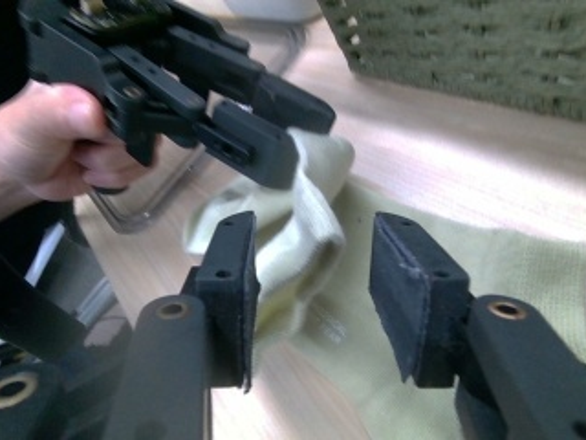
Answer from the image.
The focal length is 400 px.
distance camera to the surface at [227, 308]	6.9 cm
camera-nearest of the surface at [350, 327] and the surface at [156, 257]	the surface at [350, 327]
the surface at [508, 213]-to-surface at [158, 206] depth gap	11.7 cm
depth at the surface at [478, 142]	17.4 cm
